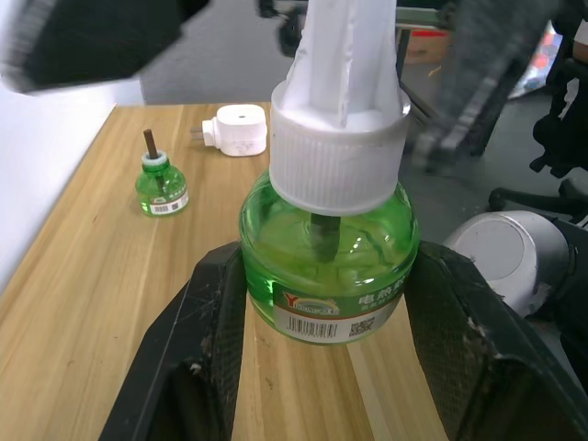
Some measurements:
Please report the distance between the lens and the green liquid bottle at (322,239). 2.8 in
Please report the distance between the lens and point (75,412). 7.5 in
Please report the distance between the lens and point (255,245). 3.0 in
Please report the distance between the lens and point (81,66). 2.7 in
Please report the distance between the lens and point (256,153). 16.3 in
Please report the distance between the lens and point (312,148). 2.4 in
